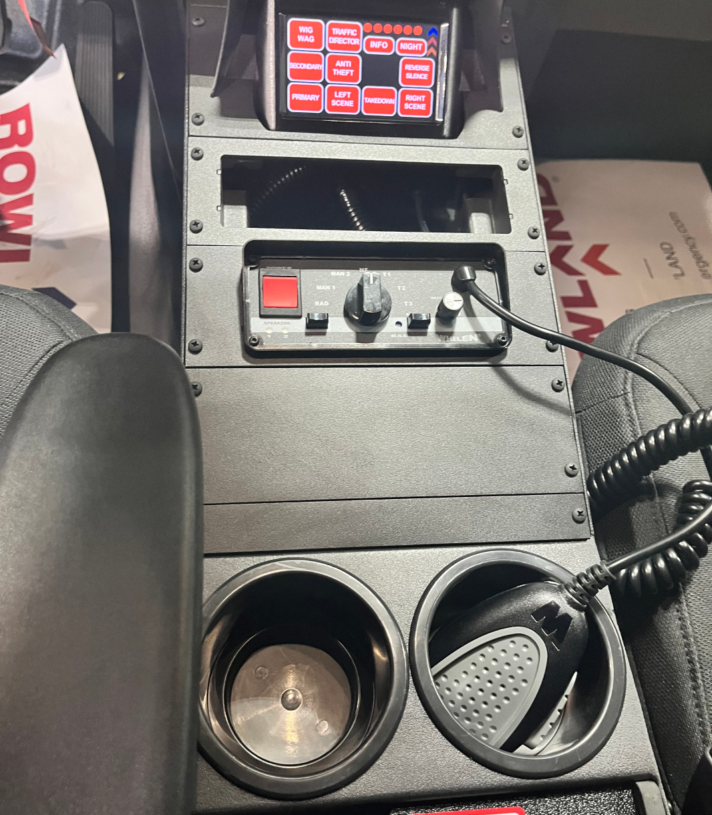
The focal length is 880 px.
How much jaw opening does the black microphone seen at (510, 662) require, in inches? 2.7 in
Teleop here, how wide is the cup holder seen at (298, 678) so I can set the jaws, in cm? 10.5 cm
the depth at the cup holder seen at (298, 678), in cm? 45.8 cm
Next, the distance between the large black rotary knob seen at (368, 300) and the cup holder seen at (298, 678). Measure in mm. 207 mm
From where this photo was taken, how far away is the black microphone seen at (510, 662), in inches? 17.0 in
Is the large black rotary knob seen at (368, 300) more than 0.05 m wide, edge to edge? no
